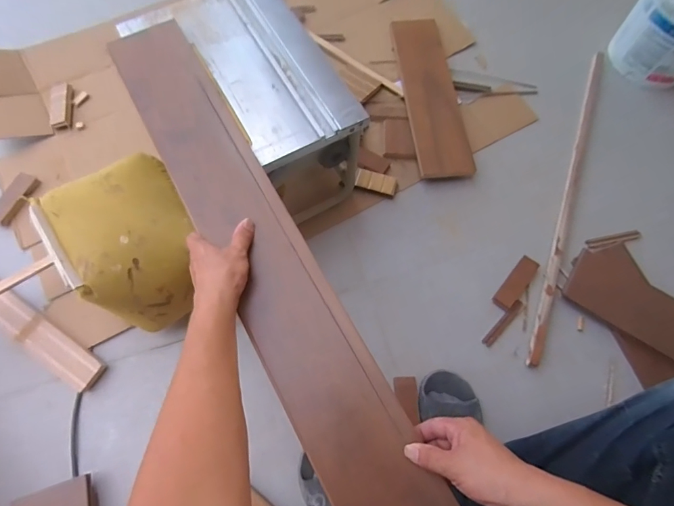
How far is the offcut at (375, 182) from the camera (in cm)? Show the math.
Edge pixels: (355, 176), (397, 188)
Real span ≈ 9.9 cm
Span in the image = √((397 − 355)² + (188 − 176)²) = 44 px
Focal length ≈ 390 px
Distance = focal length × real span ÷ span in the image = 390 × 9.9 ÷ 44 = 87.8 cm
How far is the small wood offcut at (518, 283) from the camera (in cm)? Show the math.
Edge pixels: (533, 259), (499, 307)
Real span ≈ 12.5 cm
Span in the image = √((533 − 499)² + (307 − 259)²) = 59 px
Distance = focal length × real span ÷ span in the image = 390 × 12.5 ÷ 59 = 82.6 cm
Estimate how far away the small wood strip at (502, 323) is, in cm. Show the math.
Edge pixels: (521, 301), (484, 344)
Real span ≈ 11.9 cm
Span in the image = √((521 − 484)² + (344 − 301)²) = 57 px
Distance = focal length × real span ÷ span in the image = 390 × 11.9 ÷ 57 = 81.4 cm
